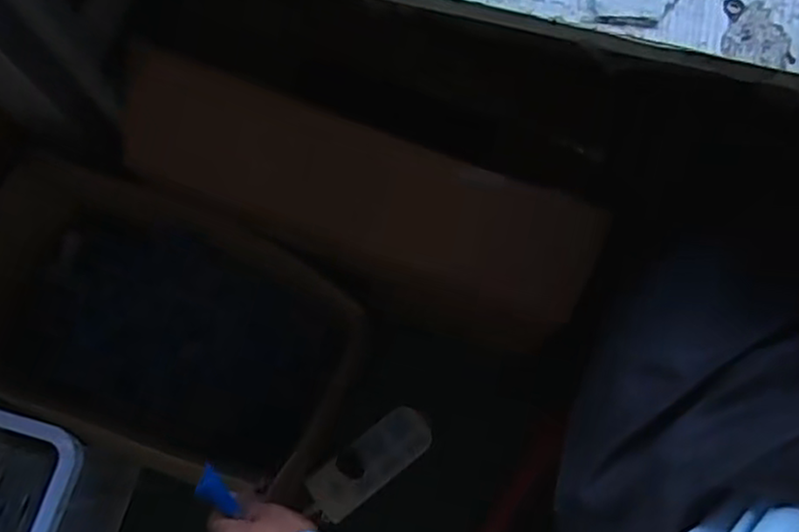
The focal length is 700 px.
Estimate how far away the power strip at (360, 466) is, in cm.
95.5
